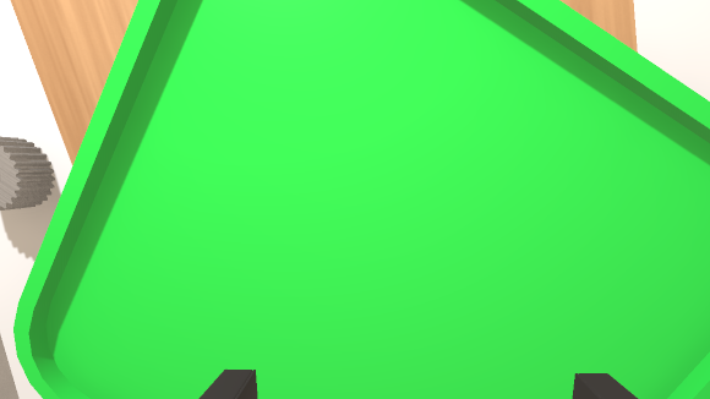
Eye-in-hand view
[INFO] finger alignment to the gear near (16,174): Left by 163 mm / up by 67 mm
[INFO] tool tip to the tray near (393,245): 67 mm
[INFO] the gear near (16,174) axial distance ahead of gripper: 46 mm
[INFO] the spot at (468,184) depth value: 164 mm
